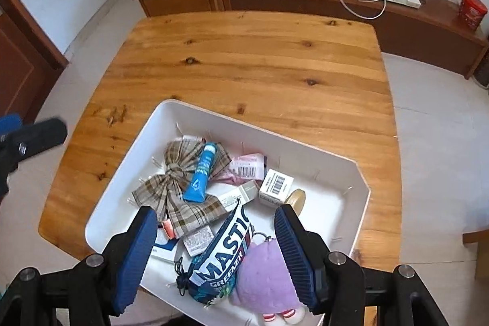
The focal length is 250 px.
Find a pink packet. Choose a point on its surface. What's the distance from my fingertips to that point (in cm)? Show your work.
Where the fingertips would meet: pixel (218, 208), depth ≈ 12.9 cm
Pink packet: pixel (245, 168), depth ≈ 35.3 cm
Forward = object depth - fingertip depth = 35.3 - 12.9 = 22.4 cm
Right of the fingertips ≈ 4.1 cm
Down from the fingertips ≈ 0.3 cm
Distance = sqrt(forward^2 + right^2 + down^2) = sqrt(22.4^2 + 4.1^2 + 0.3^2) = 22.8 cm
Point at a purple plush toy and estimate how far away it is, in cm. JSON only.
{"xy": [263, 290], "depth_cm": 25.0}
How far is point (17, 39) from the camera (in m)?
1.392
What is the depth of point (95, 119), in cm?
50.4
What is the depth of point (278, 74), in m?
0.471
